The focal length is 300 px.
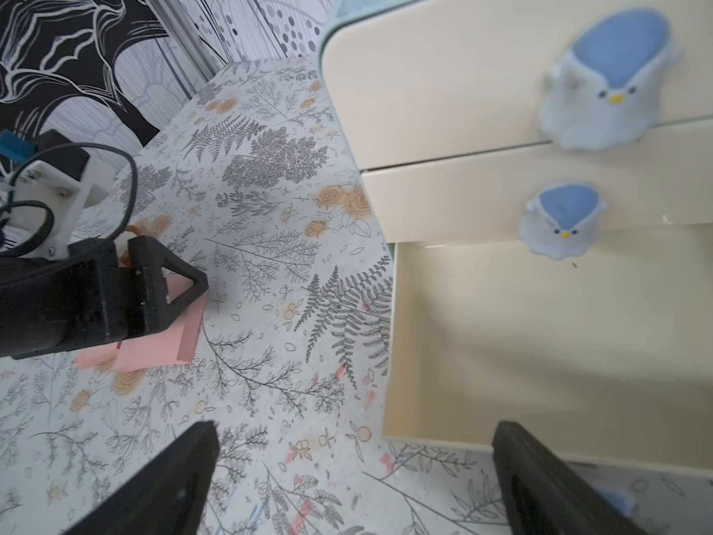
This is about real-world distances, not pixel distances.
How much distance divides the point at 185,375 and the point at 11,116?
1.681ft

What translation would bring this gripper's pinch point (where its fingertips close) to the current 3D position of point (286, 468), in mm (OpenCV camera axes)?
(-45, 69, 96)

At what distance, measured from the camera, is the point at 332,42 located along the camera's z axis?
0.10 meters

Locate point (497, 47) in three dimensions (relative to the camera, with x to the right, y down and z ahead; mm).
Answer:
(42, -61, 89)

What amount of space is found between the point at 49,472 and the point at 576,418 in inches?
15.45

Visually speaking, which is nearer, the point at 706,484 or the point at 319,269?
the point at 706,484

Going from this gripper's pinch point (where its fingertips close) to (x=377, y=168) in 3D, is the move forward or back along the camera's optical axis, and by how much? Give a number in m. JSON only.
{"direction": "forward", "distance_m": 0.043}

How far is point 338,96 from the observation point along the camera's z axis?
11.0cm

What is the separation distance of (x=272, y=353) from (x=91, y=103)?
1.894ft

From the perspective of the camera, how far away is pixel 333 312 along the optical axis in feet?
0.78

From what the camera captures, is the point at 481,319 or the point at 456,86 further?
the point at 481,319

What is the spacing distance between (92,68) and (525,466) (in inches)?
29.18

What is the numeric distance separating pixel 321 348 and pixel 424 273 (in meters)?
0.09

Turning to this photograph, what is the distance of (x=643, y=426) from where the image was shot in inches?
5.82

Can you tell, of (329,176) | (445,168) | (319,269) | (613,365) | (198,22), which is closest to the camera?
(445,168)

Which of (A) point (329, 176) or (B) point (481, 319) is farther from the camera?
(A) point (329, 176)

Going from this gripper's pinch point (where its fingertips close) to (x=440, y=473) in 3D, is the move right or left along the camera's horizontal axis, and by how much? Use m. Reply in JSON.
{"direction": "right", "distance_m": 0.046}

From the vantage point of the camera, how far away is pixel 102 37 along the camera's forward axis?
19.78 inches

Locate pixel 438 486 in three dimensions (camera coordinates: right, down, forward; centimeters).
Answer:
(4.4, 11.1, 16.2)

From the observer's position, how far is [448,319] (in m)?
0.20

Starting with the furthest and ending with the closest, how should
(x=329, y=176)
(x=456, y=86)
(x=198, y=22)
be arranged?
1. (x=198, y=22)
2. (x=329, y=176)
3. (x=456, y=86)

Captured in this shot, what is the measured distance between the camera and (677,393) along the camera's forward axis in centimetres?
15.0

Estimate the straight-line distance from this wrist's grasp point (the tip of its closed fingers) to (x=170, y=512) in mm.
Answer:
52

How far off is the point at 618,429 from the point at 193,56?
0.81 metres

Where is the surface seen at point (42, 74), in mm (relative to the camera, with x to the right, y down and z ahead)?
(-485, -278, 459)

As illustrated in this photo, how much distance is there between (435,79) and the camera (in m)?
0.10

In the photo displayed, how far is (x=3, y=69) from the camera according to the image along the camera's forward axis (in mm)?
429
